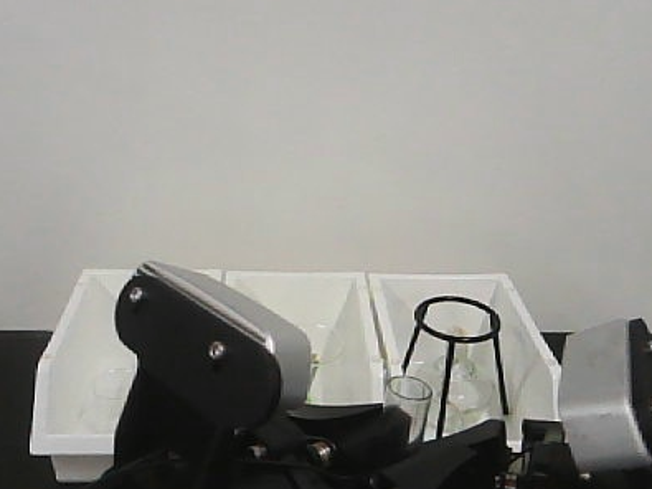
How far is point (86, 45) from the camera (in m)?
0.859
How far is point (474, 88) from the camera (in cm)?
87.4
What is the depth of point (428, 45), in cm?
85.6
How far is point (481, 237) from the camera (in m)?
0.942
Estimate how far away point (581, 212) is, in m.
0.939
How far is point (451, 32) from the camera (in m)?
0.852
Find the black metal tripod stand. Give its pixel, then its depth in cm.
(420, 321), 89.9 cm
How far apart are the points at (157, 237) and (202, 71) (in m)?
0.200
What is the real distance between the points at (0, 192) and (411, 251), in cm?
48.0
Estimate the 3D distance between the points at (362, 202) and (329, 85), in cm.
14.0
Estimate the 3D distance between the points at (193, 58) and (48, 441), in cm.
41.6
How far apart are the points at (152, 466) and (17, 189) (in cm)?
73.0
